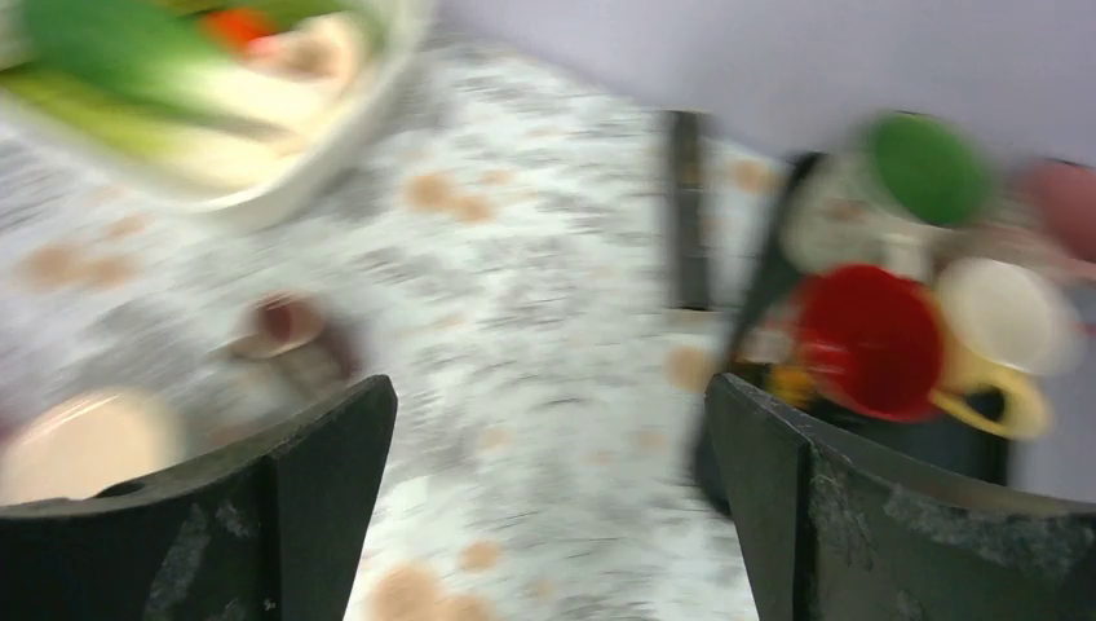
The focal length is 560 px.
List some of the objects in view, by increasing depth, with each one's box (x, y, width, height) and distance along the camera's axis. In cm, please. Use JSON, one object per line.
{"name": "beige round lid", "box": [0, 391, 182, 114], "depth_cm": 25.3}
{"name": "brown cup", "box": [252, 292, 75, 59], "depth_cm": 33.7}
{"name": "red cup", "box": [795, 264, 148, 159], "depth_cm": 36.7}
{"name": "yellow mug", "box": [932, 257, 148, 183], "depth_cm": 37.3}
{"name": "green leek", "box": [21, 0, 315, 129], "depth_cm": 39.9}
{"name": "white bowl", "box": [0, 0, 436, 233], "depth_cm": 40.4}
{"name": "green leek", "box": [0, 63, 283, 126], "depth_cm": 42.4}
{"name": "black rectangular object", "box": [666, 111, 46, 199], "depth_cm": 42.7}
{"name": "green cup", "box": [782, 113, 214, 168], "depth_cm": 44.4}
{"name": "black tray", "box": [694, 153, 317, 359], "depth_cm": 44.5}

